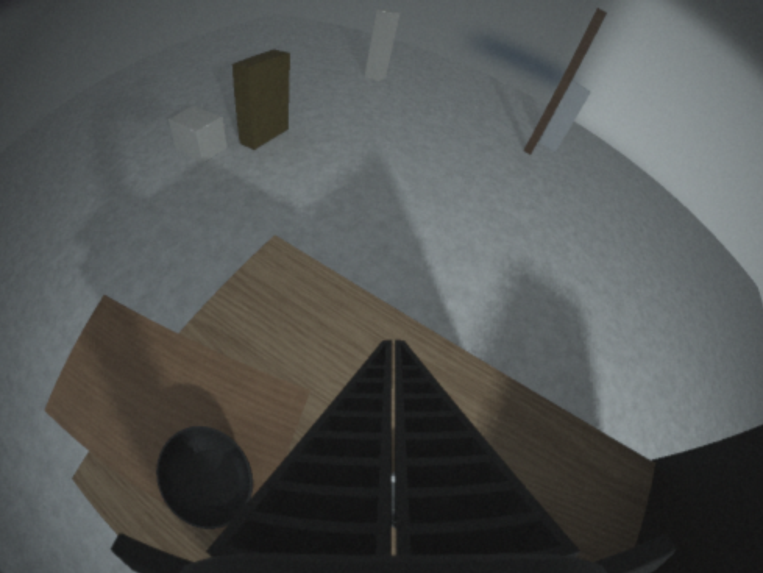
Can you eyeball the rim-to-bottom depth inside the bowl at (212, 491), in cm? 4.2 cm.
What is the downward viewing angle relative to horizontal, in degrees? 56°.
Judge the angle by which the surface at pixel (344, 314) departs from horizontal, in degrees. 0°.
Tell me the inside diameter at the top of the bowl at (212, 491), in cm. 13.6 cm.
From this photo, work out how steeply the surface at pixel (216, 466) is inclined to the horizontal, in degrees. 0°.
